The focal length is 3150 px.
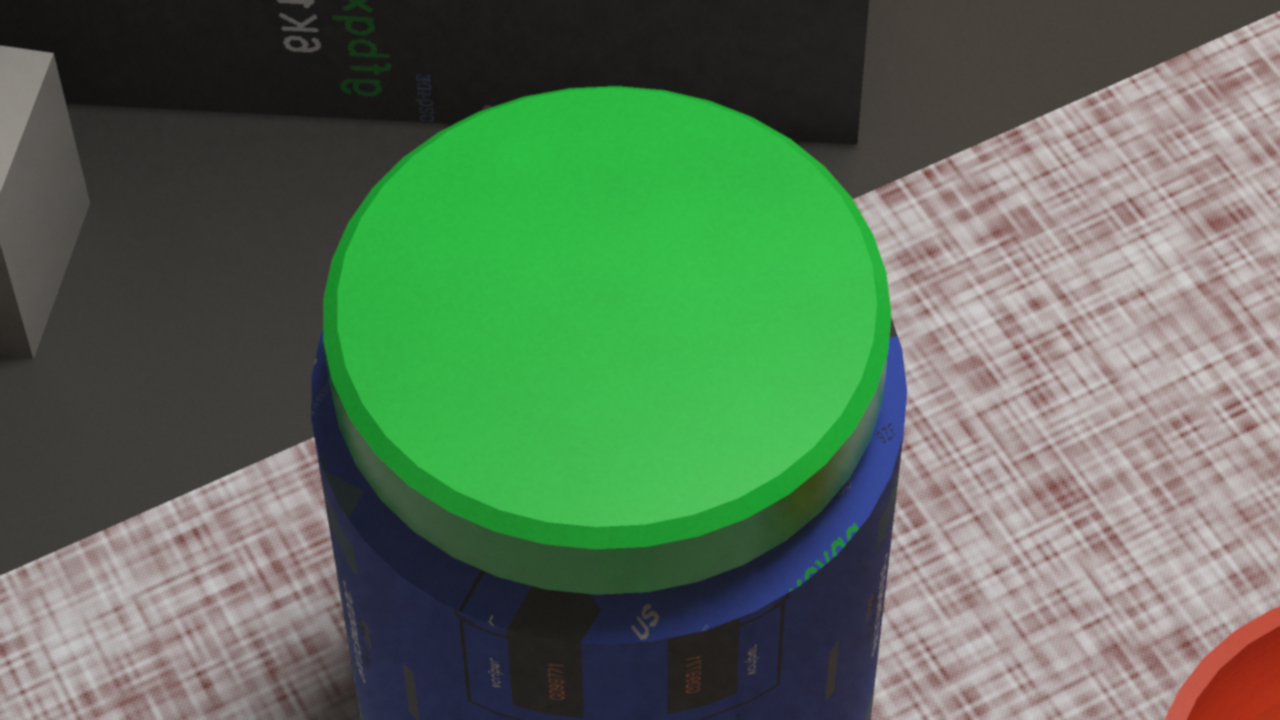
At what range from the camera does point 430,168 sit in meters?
0.420

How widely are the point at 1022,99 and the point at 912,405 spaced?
7.3cm

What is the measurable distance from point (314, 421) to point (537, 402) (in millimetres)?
38

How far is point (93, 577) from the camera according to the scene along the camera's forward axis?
0.519 m

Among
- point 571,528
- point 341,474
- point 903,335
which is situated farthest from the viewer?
point 903,335

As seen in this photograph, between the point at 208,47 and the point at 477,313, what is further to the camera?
the point at 208,47

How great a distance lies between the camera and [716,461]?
0.393 m

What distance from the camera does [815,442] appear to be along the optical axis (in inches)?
15.54

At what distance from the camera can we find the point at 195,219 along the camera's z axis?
56.3cm

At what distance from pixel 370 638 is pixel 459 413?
52 millimetres

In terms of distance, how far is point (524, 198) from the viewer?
41.7 cm

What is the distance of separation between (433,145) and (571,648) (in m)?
0.071

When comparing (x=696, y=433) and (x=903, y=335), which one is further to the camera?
(x=903, y=335)

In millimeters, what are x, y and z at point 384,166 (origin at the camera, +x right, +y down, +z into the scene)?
(-46, -35, 569)

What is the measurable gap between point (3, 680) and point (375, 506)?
0.124 m

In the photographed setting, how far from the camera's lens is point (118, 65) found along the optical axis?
0.567 m

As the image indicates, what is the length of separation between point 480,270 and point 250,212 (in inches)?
6.36

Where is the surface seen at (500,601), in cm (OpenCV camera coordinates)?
(-1.8, 3.1, 40.2)

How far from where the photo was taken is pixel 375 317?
15.98 inches

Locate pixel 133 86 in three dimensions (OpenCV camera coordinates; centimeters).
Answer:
(-9.2, -5.0, 57.1)

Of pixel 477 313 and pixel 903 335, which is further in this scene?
pixel 903 335

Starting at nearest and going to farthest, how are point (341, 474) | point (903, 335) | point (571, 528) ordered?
1. point (571, 528)
2. point (341, 474)
3. point (903, 335)

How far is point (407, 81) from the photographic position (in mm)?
565
